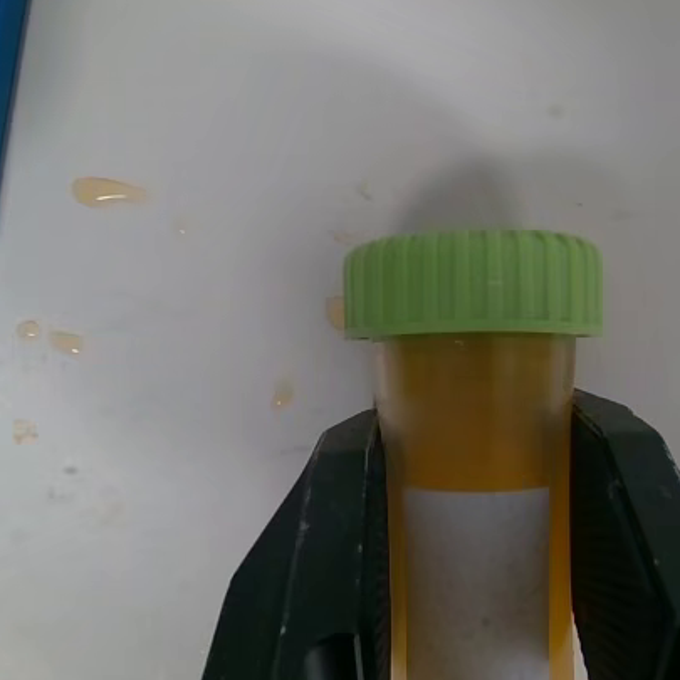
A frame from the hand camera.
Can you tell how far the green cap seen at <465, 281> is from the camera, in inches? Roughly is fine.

3

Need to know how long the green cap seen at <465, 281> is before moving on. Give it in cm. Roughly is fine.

3

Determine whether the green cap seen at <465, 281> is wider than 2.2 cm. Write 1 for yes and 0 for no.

0

